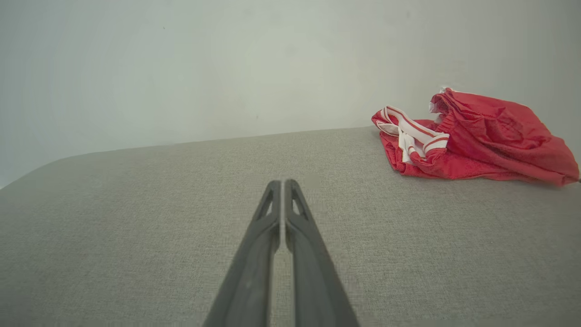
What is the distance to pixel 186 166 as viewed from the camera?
1.243 ft

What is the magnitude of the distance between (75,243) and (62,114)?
66.2 cm

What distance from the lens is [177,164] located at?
0.394 meters

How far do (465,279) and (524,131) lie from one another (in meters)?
0.199

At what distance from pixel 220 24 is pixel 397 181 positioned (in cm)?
53.6

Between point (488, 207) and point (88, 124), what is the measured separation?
967 millimetres

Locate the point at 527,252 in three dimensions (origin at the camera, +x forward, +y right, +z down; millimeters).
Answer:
(189, 212, 64)

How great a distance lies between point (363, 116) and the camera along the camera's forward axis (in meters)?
0.605

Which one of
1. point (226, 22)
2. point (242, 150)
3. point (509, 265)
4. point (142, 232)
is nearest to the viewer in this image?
point (509, 265)

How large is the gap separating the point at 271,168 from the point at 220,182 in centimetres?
7.7

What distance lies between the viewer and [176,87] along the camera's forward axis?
0.601m

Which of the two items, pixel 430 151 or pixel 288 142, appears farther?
pixel 288 142

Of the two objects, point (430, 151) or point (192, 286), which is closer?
point (192, 286)

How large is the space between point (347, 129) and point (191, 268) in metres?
0.373

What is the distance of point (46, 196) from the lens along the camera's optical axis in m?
0.359

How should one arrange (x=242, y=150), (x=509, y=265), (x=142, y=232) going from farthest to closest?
(x=242, y=150)
(x=142, y=232)
(x=509, y=265)

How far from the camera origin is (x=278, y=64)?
55.8 cm

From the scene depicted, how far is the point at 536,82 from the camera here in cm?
52.6

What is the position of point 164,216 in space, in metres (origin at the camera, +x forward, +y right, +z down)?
(0.274, -0.156, 0.044)

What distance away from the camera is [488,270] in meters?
0.181

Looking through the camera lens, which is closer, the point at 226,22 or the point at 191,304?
the point at 191,304

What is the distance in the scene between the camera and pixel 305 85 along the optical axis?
57.8cm

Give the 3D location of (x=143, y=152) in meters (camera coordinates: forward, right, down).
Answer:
(0.478, -0.315, -0.061)
